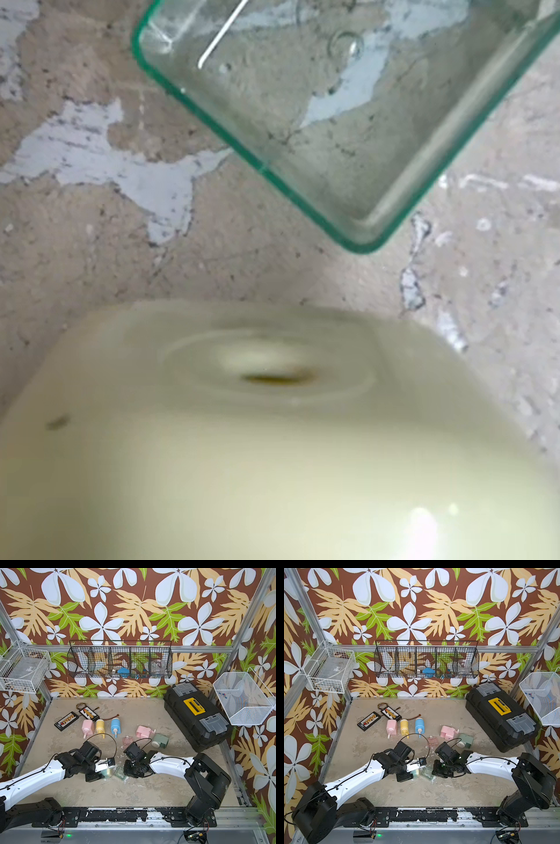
Q1. Does the pencil sharpener seen at (262,532) lie farther from the camera than the spot at pixel (194,162)? (yes/no)
A1. no

Q2. Tell me the distance from the viewpoint to the spot at pixel (554,242). Measure in centimeters. Tell me briefly.
A2. Depth: 14.6 cm.

Q3. Which of the spot at pixel (240,98) and the spot at pixel (269,531) is at the front, depth-wise? Tell me briefly.
A3. The closer one is the spot at pixel (269,531).

Q4. Estimate the camera's range to the spot at pixel (221,291). Measure in centimeters. Tell me briefly.
A4. Estimated at 15.1 cm.

Q5. How far from the camera would you say the spot at pixel (484,178) is? Measure in centimeters. Tell me briefly.
A5. Looks like 14.6 cm.

Q6. Give an estimate of the distance between the pencil sharpener seen at (262,532) and the spot at pixel (194,162). Measure in centimeters. Tell me briefly.
A6. Around 9.7 cm.

Q7. How much distance lies between the spot at pixel (269,531) and the spot at pixel (484,178), point to point? Measure in centimeters. Tell me briefly.
A7. About 9.9 cm apart.

Q8. What distance separates the spot at pixel (113,526) from the camera? Measure in centimeters. Tell me briefly.
A8. Close to 6.3 cm.

